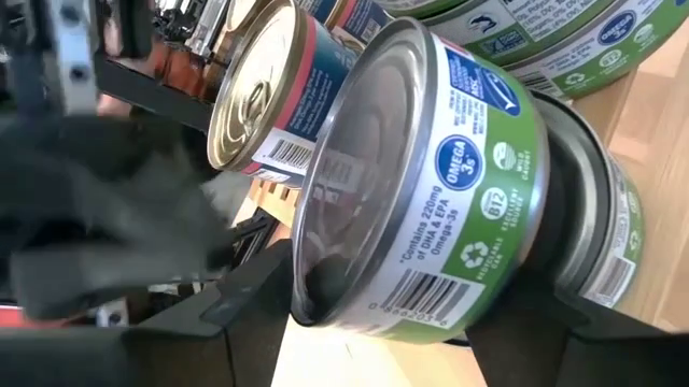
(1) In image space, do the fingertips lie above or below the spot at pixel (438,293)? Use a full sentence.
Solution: In the picture, the fingertips are above the spot at pixel (438,293).
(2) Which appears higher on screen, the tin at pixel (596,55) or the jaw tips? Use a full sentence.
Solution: In the photo, the tin at pixel (596,55) appears higher than the jaw tips.
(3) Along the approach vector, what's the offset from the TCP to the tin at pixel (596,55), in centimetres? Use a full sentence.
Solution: The gripper's remaining advance to be level with the tin at pixel (596,55) is 2.2 cm.
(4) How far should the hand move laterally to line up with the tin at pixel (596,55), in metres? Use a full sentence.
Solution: I need to move sideways to line up with the tin at pixel (596,55), and the move is 0.069 m right.
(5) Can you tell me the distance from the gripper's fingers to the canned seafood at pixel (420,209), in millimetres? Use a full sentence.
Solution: Right now, the canned seafood at pixel (420,209) is 47 mm from the gripper tips.
